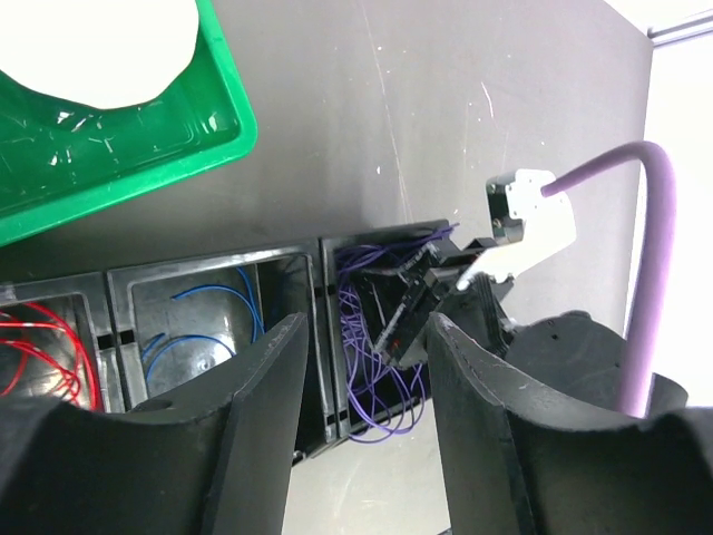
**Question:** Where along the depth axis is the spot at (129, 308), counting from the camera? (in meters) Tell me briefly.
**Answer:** The spot at (129, 308) appears at a camera distance of 0.217 meters.

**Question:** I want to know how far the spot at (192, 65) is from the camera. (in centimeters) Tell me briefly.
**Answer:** The camera is separated from the spot at (192, 65) by 26.3 centimeters.

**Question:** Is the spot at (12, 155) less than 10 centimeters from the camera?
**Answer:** No.

